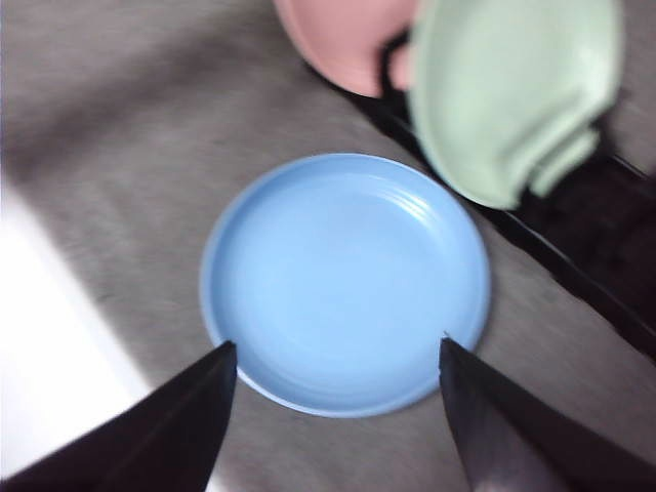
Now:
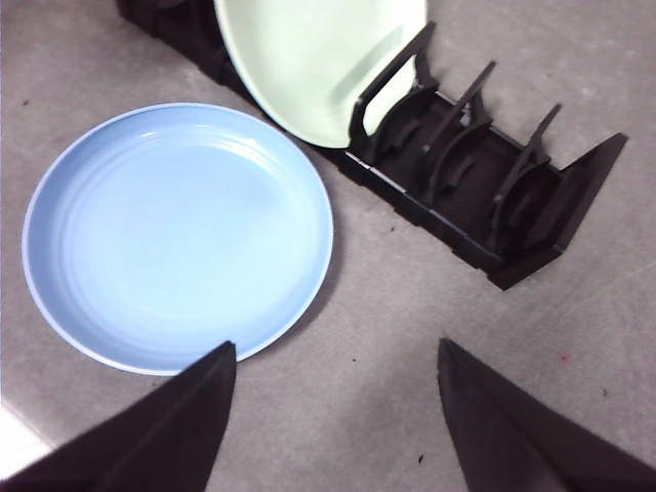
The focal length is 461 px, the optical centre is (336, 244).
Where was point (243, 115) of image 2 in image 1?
[407, 168]
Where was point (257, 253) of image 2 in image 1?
[404, 304]
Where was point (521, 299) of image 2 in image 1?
out of view
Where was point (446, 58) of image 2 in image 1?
[626, 121]
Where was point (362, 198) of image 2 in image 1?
[518, 261]
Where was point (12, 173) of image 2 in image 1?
[202, 202]
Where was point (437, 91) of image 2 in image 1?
[615, 157]
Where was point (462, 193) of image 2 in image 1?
[636, 270]
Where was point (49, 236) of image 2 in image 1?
[226, 262]
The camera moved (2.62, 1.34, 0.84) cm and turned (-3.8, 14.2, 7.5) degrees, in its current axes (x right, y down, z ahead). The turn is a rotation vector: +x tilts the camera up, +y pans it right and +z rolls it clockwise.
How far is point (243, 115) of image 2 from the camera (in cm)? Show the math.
Match in image 1: (407, 168)
Lens distortion: small
Without the rotation = (407, 168) rotated by (3.8, -14.2, -7.5) degrees = (280, 135)
Disparity in x = 280 - 243 = 37 px
Pixels from centre = 280 - 336 = -56 px
Depth = (focal length * move right - pixels from centre * move ahead) / disparity = (461 * 2.62 - (-56) * 0.84) / 37 = (1207.82 - (-47.04)) / 37 = 1254.86 / 37 = 33.9 cm
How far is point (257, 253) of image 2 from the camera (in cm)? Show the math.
Match in image 1: (404, 304)
Lens distortion: small
Without the rotation = (404, 304) rotated by (3.8, -14.2, -7.5) degrees = (294, 271)
Disparity in x = 294 - 257 = 37 px
Pixels from centre = 294 - 336 = -42 px
Depth = (focal length * move right - pixels from centre * move ahead) / disparity = (461 * 2.62 - (-42) * 0.84) / 37 = (1207.82 - (-35.28)) / 37 = 1243.1 / 37 = 33.6 cm
